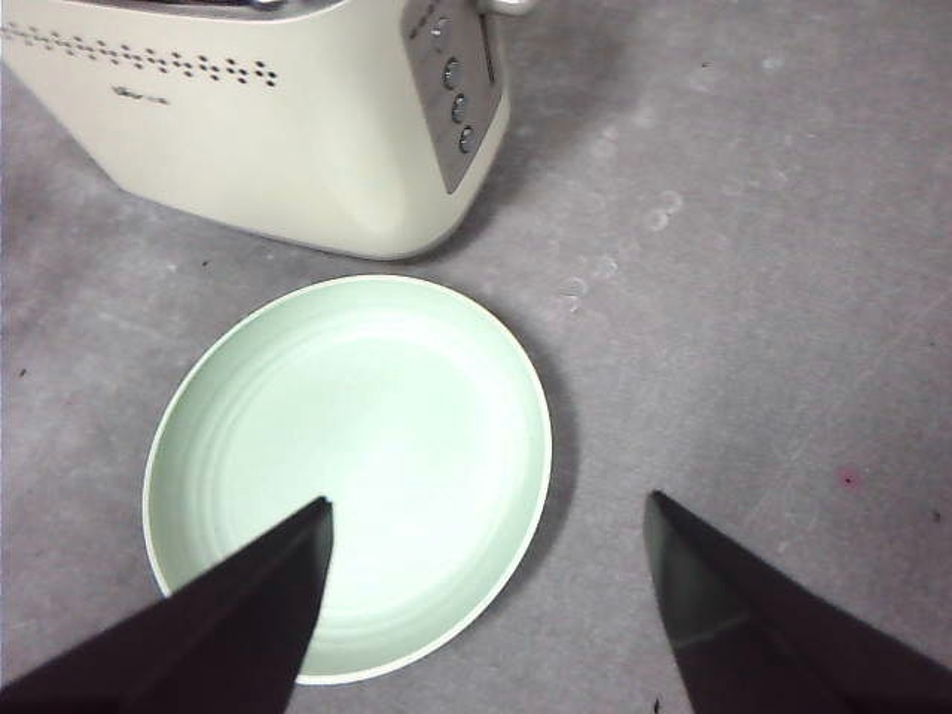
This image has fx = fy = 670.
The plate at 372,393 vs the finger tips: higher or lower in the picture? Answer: higher
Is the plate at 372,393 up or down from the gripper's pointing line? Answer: down
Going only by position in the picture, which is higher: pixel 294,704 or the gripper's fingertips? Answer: the gripper's fingertips
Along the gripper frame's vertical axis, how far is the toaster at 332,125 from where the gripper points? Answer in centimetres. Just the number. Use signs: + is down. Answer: -5.9
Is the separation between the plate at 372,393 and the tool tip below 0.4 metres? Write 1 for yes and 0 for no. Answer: 1
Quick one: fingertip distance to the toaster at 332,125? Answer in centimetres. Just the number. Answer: 22.0
